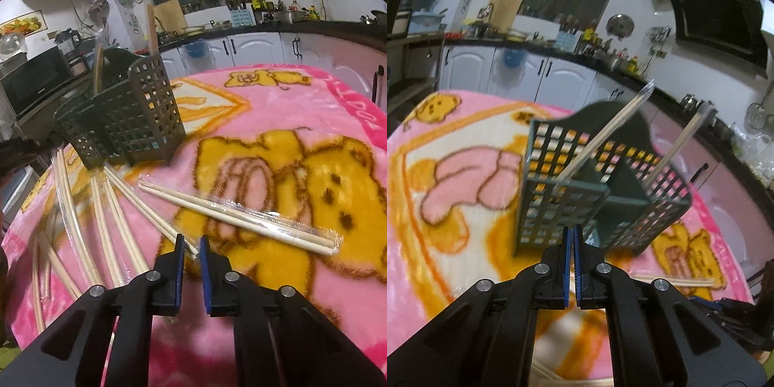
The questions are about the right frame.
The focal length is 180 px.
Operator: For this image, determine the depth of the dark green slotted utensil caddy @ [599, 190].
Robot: 0.138 m
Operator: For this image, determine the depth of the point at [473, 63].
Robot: 0.921 m
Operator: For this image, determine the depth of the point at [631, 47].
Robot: 1.495 m
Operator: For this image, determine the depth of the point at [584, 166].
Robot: 0.178 m
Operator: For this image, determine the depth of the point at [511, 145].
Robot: 0.315 m
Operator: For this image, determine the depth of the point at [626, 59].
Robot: 1.346 m
